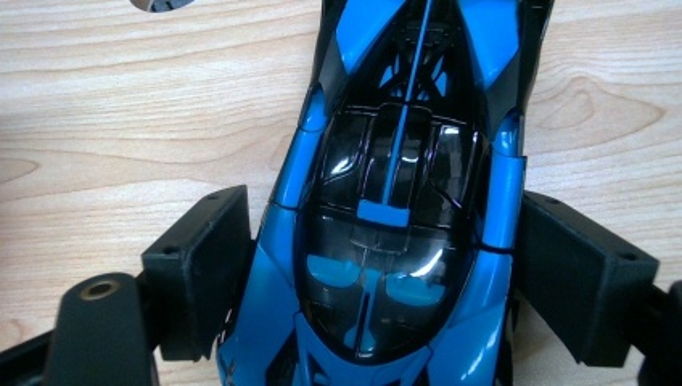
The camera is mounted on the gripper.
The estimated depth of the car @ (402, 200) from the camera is 2.8 in.
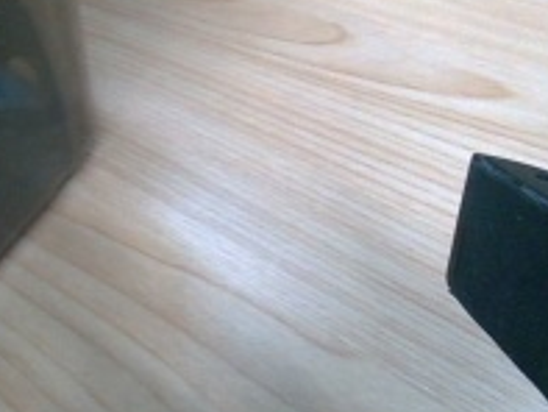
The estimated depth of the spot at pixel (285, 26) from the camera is 8.0 in.
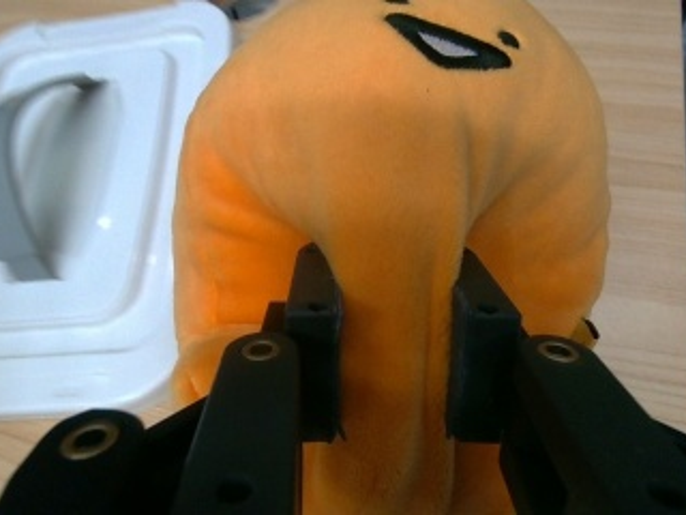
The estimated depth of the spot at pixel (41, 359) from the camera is 8.2 in.
